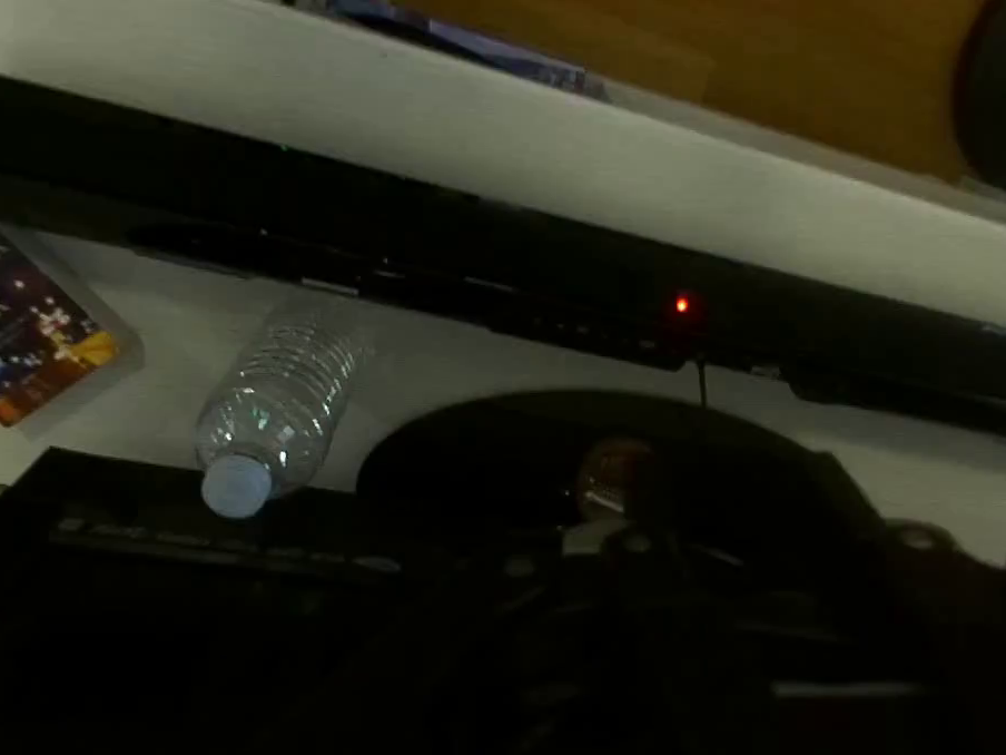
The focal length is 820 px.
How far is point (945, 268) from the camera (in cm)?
55.3
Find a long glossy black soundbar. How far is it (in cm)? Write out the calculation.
Pixel: (493, 257)
Edge pixels: (566, 346), (595, 227)
Size in pixels = √((595 − 566)² + (346 − 227)²) = 122 px
Real size ≈ 7.2 cm
Depth = focal length × real size / size in pixels = 820 × 7.2 / 122 = 48.4 cm
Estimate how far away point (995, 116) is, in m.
1.052
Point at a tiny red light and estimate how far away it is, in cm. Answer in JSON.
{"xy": [681, 305], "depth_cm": 47.4}
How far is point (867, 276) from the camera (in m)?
0.552
